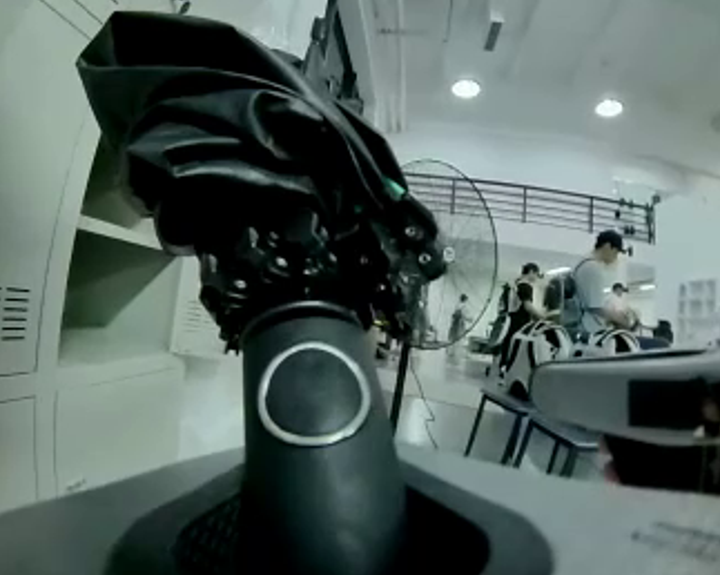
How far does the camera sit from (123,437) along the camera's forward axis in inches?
18.02

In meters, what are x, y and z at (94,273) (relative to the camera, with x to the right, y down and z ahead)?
(-0.596, -0.025, 0.619)

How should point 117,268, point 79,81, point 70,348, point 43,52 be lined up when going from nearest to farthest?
point 43,52 < point 79,81 < point 70,348 < point 117,268

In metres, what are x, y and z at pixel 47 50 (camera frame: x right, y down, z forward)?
(-0.339, -0.265, 0.223)

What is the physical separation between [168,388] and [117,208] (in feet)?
1.409

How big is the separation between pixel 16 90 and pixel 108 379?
41.2 cm

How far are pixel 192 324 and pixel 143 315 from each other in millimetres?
120

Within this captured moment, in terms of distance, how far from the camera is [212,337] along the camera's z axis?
59.4 cm

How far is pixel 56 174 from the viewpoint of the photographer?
28.5 cm

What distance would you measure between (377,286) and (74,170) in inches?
17.04

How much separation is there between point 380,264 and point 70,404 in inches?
19.53

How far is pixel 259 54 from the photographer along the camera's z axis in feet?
0.280

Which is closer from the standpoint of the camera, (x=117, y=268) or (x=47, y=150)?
(x=47, y=150)

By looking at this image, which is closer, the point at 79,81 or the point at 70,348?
the point at 79,81

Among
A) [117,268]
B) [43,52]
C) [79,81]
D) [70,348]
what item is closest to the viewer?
[43,52]

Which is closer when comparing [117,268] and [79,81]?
[79,81]

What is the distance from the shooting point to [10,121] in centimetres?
20.9

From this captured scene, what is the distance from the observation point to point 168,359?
56.0 centimetres

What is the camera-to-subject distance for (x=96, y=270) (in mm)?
619

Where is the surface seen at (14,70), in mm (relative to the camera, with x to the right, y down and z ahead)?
(-349, -223, 194)

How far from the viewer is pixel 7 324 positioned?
0.823 feet

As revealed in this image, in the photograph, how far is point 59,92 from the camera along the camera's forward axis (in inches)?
10.11

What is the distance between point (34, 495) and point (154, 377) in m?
0.279
